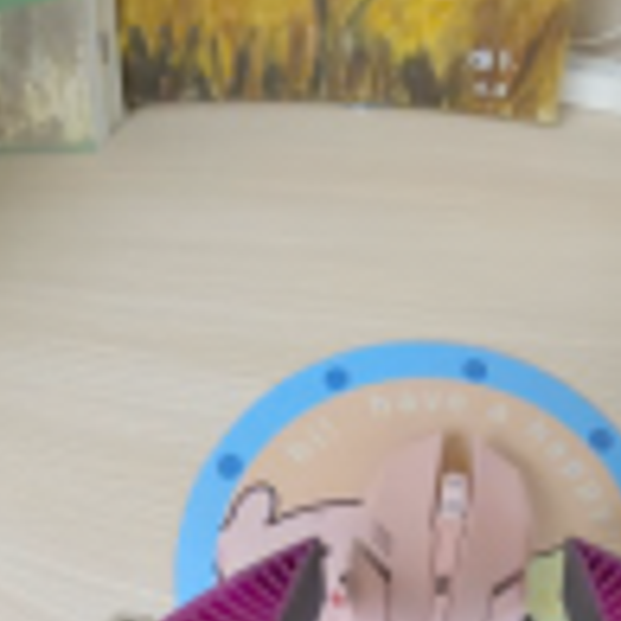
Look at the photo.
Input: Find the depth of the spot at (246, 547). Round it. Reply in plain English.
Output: Roughly 0.22 m.
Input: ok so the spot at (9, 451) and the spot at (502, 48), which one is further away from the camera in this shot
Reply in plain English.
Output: The more distant is the spot at (502, 48).
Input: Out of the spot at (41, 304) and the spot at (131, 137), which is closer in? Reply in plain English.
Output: The closer one is the spot at (41, 304).
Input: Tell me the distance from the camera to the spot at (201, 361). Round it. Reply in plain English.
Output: The depth is 0.28 m.
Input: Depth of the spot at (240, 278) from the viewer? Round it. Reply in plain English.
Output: Estimated at 0.31 m.
